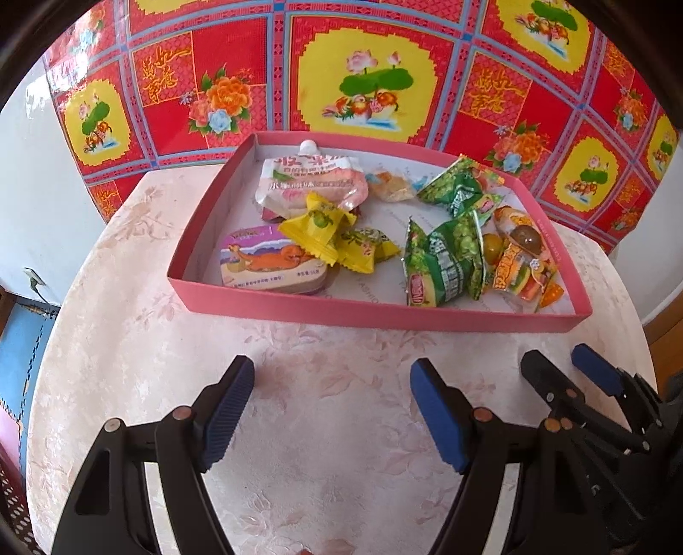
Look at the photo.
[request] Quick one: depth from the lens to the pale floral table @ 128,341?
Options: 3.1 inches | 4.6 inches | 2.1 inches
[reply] 4.6 inches
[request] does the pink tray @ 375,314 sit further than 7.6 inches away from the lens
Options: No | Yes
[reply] No
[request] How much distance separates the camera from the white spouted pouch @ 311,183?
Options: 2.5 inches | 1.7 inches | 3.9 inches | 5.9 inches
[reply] 5.9 inches
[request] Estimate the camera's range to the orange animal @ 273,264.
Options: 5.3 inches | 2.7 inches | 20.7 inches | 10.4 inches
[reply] 5.3 inches
